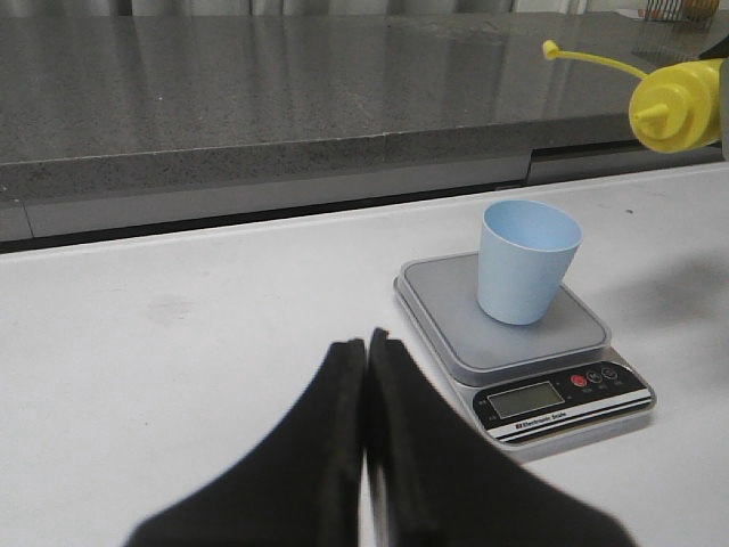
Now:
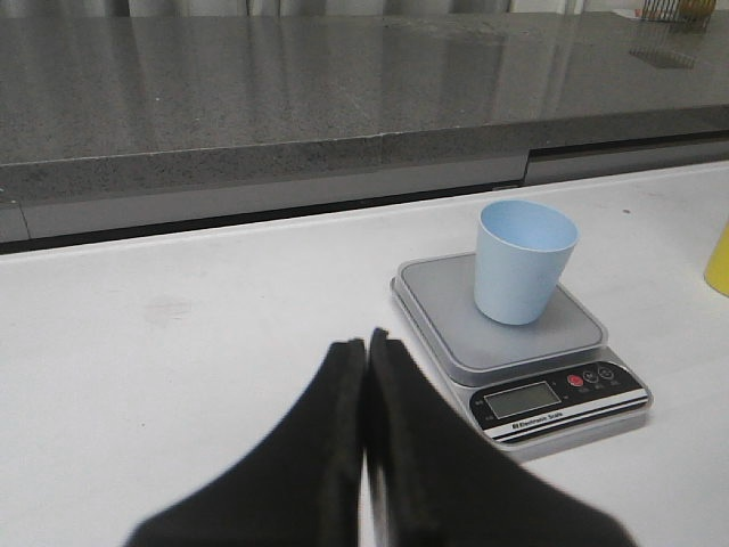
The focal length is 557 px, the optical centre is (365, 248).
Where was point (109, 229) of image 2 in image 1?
[112, 228]
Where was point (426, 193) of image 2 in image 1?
[429, 192]
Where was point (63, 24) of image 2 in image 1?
[66, 23]
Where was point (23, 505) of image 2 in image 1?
[26, 504]
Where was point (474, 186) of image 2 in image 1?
[477, 186]
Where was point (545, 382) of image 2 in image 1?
[548, 382]
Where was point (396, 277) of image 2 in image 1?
[399, 277]
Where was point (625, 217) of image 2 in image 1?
[629, 217]
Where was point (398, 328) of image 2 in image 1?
[400, 328]
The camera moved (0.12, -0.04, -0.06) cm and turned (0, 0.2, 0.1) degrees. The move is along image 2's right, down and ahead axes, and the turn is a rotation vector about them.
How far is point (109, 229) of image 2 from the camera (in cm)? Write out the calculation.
Same point in image 1: (112, 228)
Lens distortion: small
With the camera's turn undone = (112, 228) rotated by (0, -0.2, -0.1) degrees = (110, 228)
Parallax in x = 110 − 109 = 1 px, too small to triangulate
Depth by eye ≈ 59.3 cm
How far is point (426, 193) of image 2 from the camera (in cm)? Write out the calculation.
Same point in image 1: (429, 192)
Lens distortion: small
With the camera's turn undone = (429, 192) rotated by (0, -0.2, -0.1) degrees = (427, 192)
Parallax in x = 427 − 426 = 1 px, too small to triangulate
Depth by eye ≈ 71.5 cm
